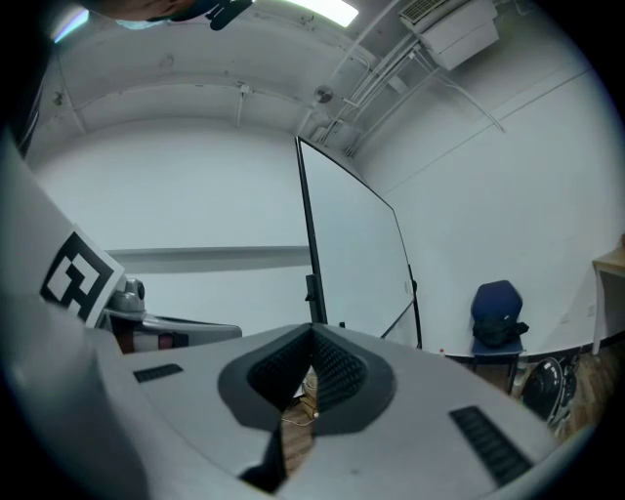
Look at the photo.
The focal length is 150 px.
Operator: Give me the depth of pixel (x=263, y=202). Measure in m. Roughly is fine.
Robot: around 1.21 m
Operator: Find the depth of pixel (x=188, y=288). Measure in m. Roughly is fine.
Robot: around 0.83 m
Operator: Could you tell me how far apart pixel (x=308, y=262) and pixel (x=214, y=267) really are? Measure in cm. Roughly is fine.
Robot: around 82 cm
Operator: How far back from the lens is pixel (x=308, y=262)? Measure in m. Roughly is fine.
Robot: around 1.42 m
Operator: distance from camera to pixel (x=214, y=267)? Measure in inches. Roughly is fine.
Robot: around 38 in
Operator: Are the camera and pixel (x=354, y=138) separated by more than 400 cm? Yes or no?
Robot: no
